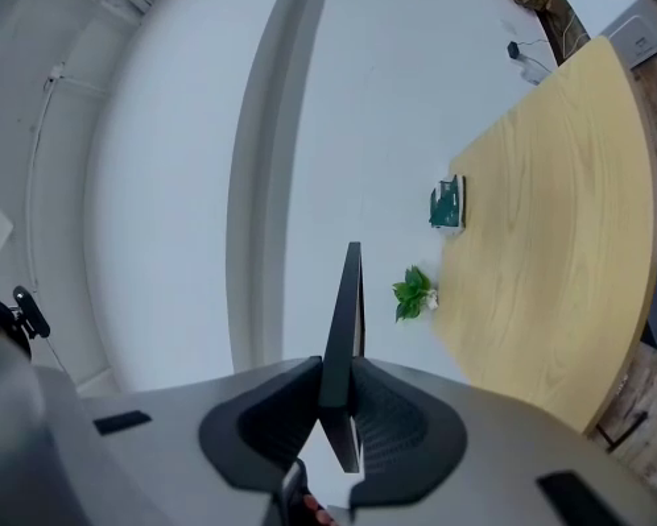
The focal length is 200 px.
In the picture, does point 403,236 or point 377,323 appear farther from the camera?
point 377,323

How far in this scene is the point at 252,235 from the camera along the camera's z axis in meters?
0.830

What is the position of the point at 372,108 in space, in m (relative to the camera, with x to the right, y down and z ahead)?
(0.167, -0.597, 0.644)

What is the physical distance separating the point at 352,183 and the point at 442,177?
33.6 centimetres

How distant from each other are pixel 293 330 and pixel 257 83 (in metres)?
1.056

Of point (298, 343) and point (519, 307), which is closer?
point (519, 307)

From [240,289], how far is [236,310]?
0.090 metres

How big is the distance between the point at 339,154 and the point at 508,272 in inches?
26.03

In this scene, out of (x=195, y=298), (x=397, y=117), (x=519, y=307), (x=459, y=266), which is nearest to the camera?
(x=519, y=307)

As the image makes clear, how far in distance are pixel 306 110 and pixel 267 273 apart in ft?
2.329

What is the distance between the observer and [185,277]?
2.391 ft

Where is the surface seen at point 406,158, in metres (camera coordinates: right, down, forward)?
(0.286, -0.384, 0.651)

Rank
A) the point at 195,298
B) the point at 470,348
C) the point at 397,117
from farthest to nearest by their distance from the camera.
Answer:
the point at 195,298 → the point at 397,117 → the point at 470,348

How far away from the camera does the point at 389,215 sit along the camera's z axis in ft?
2.296

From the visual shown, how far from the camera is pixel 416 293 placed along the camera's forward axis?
67.3cm

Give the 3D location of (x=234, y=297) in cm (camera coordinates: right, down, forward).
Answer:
(-37.9, 13.8, 75.6)

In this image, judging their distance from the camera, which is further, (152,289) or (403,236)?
(152,289)

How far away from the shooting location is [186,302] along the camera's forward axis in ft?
2.458

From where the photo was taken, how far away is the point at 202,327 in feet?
2.472

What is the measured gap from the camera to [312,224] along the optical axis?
768 mm

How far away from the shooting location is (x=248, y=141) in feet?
2.224

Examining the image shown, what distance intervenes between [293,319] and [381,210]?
58.5cm

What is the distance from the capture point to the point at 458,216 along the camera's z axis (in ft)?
1.632
